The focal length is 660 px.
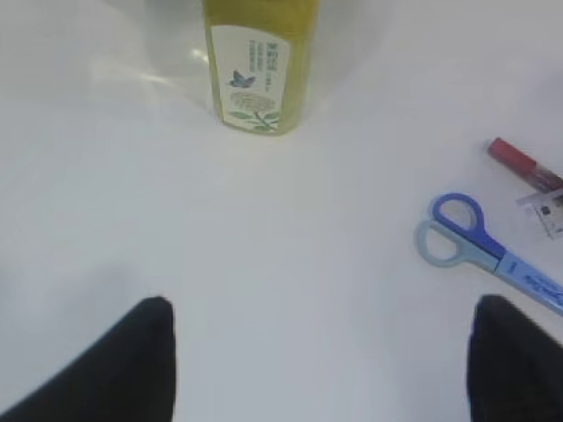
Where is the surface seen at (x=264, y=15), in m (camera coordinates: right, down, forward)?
(-0.009, -0.099, 0.330)

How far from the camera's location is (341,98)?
1.542ft

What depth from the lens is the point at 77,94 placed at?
1.519 feet

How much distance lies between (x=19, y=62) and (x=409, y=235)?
29.7 cm

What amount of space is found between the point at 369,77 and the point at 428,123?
56 millimetres

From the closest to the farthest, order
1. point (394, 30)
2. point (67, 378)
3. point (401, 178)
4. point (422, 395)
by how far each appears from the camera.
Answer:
point (67, 378) → point (422, 395) → point (401, 178) → point (394, 30)

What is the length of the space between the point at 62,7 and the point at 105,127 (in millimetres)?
105

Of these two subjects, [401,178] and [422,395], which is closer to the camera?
[422,395]

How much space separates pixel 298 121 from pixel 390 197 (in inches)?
3.30

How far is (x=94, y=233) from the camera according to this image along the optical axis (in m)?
0.432

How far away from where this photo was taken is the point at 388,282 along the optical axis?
1.407ft

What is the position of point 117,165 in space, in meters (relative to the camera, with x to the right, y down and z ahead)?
(-0.110, -0.031, 0.447)

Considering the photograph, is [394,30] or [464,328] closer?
[464,328]

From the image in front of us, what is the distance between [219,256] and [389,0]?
0.783ft

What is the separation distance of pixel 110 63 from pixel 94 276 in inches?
6.05

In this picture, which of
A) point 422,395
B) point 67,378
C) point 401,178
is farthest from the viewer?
point 401,178

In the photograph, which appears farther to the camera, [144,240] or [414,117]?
[414,117]

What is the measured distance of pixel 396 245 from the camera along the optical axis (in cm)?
43.7

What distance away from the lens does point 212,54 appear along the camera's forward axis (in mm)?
372

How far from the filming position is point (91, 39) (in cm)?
47.7

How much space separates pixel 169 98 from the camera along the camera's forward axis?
0.464 metres

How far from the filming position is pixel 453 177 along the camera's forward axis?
45.4 centimetres

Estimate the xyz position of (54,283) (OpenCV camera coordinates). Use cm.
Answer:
(-14.0, 4.4, 42.2)
